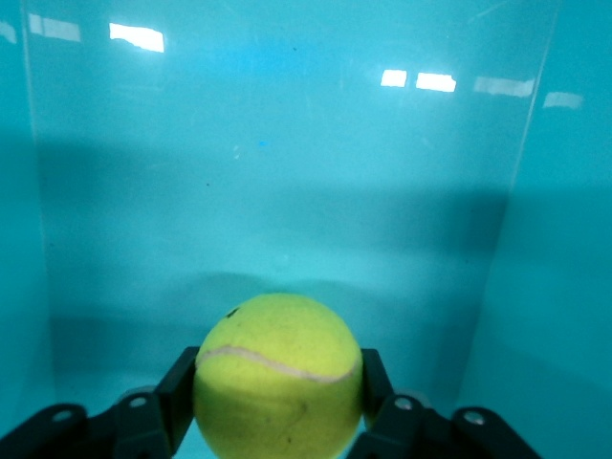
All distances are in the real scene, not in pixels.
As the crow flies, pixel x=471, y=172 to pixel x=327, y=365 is twelve centimetres.
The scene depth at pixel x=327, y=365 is twelve centimetres.
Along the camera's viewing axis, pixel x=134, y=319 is eighteen centimetres out.
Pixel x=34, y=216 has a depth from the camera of sixteen centimetres.
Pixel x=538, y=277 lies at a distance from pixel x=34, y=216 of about twenty-two centimetres.
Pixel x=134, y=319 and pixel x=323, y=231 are ten centimetres apart.
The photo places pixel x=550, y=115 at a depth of sixteen centimetres.
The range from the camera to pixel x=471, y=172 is eighteen centimetres.
